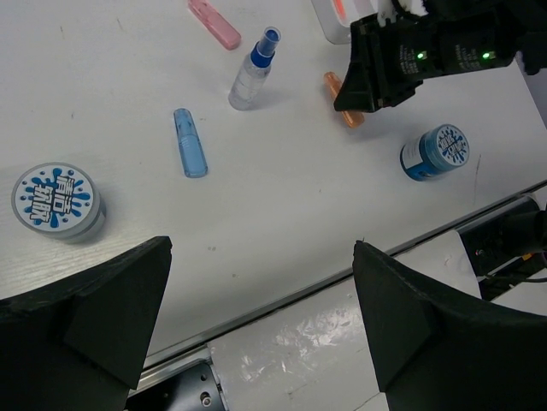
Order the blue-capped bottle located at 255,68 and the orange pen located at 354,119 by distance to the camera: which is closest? Out of the blue-capped bottle located at 255,68 and the orange pen located at 354,119, closest to the camera is the blue-capped bottle.
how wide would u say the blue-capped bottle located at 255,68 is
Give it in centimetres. In reality, the blue-capped bottle located at 255,68 is 2.8 centimeters wide.
